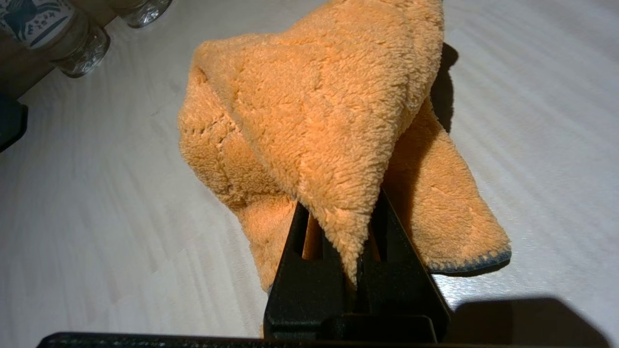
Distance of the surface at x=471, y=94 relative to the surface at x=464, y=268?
About 10 cm.

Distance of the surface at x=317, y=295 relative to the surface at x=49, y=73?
About 48 cm.

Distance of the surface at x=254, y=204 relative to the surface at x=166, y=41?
About 27 cm.

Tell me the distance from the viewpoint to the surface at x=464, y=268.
About 13 cm.

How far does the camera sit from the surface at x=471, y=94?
About 18 cm.

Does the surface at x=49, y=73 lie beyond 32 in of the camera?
Nope.

